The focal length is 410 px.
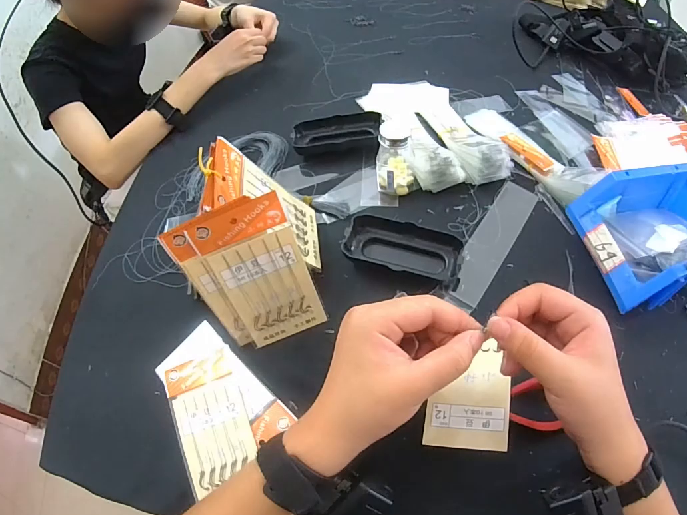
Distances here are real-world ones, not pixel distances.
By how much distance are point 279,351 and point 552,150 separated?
0.402 metres

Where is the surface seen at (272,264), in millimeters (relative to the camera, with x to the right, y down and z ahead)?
(-56, 5, 324)

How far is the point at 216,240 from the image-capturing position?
0.963 ft

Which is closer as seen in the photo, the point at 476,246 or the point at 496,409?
the point at 496,409

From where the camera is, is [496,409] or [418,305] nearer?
[418,305]

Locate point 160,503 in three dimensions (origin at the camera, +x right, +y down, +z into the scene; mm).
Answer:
(-169, 213, 294)

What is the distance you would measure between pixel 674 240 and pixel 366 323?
0.337 m

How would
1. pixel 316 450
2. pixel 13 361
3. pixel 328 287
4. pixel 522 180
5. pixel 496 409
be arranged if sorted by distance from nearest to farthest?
pixel 316 450 < pixel 496 409 < pixel 328 287 < pixel 522 180 < pixel 13 361

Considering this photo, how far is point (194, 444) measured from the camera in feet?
1.045

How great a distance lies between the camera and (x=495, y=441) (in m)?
0.283

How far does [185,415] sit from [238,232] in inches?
6.96

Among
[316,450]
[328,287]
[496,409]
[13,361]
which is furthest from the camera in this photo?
[13,361]

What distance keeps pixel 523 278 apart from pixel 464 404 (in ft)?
0.471

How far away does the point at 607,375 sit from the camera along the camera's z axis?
8.45 inches

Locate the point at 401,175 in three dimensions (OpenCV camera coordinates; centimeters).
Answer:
(6.1, -8.9, 43.4)

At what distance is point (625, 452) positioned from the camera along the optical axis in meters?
0.198

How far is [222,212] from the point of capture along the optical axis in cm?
28.1

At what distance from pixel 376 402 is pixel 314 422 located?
0.144ft

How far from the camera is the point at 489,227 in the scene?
0.409m

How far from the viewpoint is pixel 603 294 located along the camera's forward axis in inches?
13.88

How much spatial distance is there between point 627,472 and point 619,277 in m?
0.193

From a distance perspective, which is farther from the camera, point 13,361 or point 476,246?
point 13,361

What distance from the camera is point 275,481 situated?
0.755ft
